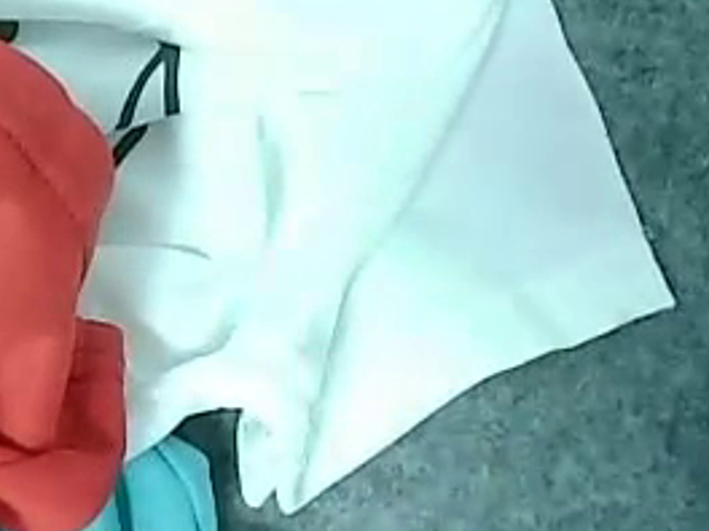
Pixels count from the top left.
Question: Which is the far one, the teal shirt at (146, 513) or the surface at (52, 363)?
Answer: the teal shirt at (146, 513)

Question: Estimate how far from the lens the surface at (60, 481) is.
Answer: 21 centimetres

Question: What's the straight distance from the surface at (487, 304) over to the teal shirt at (146, 513)?
Answer: 8 centimetres

Question: From this vantage point, how far off is the surface at (492, 135)?
Answer: 26 centimetres

Question: the depth at the surface at (272, 349)?
Answer: 24 centimetres

Question: If I drew a straight line from the surface at (52, 363) to the surface at (468, 191), how long would it be?
Answer: 10 centimetres

Question: For this image, determine the depth of the surface at (487, 304).
Answer: 26 centimetres

Question: Report the depth value at the surface at (447, 97).
Answer: 26 centimetres

